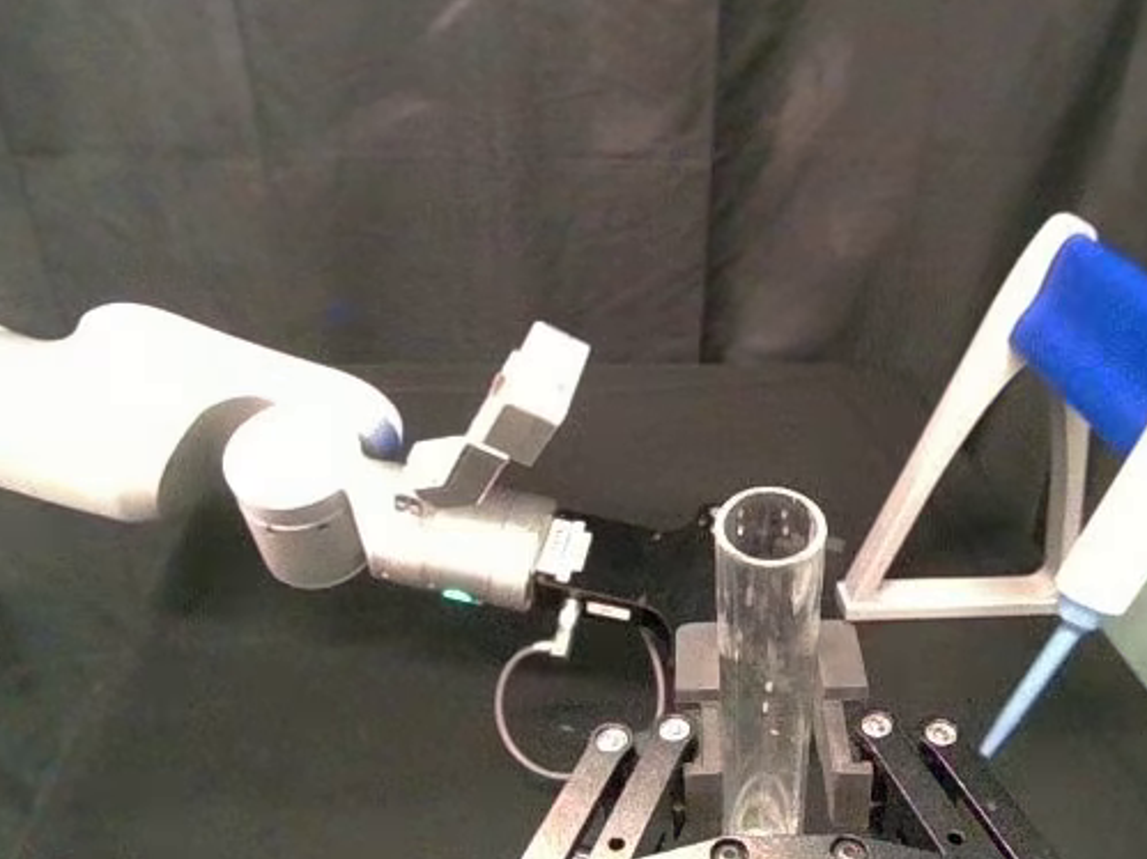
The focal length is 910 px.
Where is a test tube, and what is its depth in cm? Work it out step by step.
Location: (768, 527)
Opposite edges: (720, 660), (814, 660)
Apparent span = 814 − 720 = 94 px
Physical span ≈ 1.7 cm
Depth = focal length × physical span / apparent span = 910 × 1.7 / 94 = 16.5 cm
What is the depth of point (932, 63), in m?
0.764
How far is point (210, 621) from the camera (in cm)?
53.3
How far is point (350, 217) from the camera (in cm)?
77.8
